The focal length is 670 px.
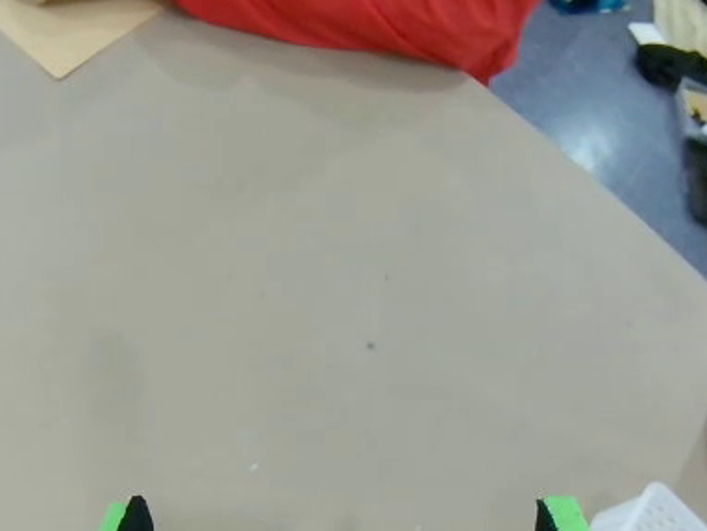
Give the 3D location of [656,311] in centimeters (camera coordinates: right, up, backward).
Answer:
(24.8, -3.4, -51.1)

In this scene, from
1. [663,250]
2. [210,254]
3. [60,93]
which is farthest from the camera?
[663,250]

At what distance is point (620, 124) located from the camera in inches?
72.87

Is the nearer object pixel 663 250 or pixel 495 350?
pixel 495 350

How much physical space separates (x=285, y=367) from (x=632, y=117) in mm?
1771

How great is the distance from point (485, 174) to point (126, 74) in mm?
300

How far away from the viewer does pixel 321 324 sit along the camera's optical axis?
0.45 meters

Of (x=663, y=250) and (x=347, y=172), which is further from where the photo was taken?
(x=663, y=250)

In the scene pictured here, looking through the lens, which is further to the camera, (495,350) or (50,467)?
(495,350)

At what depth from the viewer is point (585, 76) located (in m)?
1.90

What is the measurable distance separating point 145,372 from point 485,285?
9.83 inches

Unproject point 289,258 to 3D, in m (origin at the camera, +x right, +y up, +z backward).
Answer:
(-0.045, 0.005, -0.467)

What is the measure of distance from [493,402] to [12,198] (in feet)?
1.23

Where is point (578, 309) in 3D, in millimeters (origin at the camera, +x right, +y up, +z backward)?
(173, -32, -496)

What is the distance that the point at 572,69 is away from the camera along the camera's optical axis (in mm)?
1899

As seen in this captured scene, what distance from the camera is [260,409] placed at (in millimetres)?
419

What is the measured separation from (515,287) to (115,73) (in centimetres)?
35.8

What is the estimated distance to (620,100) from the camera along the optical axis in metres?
1.89

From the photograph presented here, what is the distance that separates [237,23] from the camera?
0.53m

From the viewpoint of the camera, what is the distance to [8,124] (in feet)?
1.54

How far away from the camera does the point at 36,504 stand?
0.36 meters

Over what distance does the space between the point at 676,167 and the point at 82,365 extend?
1865mm

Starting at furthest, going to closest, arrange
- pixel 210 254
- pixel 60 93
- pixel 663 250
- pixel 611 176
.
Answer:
1. pixel 611 176
2. pixel 663 250
3. pixel 60 93
4. pixel 210 254
